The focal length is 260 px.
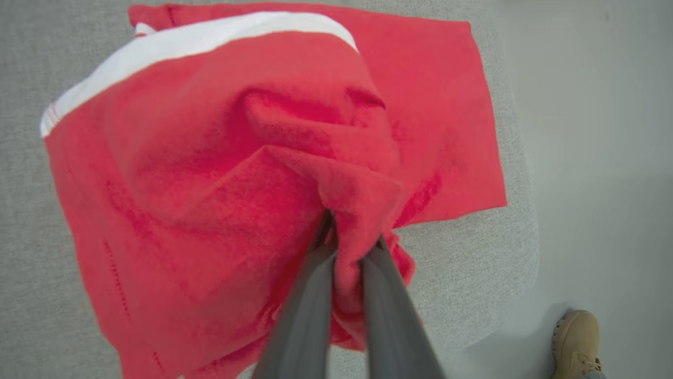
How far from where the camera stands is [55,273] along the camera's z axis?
133 mm

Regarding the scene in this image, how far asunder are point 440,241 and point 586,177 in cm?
64.9

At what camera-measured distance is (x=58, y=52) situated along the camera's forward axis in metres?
0.132

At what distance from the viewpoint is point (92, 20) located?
5.40 inches

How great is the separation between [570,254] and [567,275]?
73 millimetres

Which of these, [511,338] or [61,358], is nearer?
[61,358]

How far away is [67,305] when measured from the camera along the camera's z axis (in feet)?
0.441

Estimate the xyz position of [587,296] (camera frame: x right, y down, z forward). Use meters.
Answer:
(0.659, 0.282, 0.657)

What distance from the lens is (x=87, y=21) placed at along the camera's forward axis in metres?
0.136

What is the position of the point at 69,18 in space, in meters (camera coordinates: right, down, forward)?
(-0.151, -0.096, 0.134)

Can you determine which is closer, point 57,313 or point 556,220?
point 57,313

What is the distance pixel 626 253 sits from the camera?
2.276 ft

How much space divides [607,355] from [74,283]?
42.07 inches

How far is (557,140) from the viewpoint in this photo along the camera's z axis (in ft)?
1.860

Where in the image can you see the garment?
(210, 158)

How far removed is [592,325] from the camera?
1.978ft

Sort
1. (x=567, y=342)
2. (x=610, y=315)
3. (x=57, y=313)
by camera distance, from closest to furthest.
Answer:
(x=57, y=313)
(x=567, y=342)
(x=610, y=315)

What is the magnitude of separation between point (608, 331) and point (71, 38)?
114.2cm
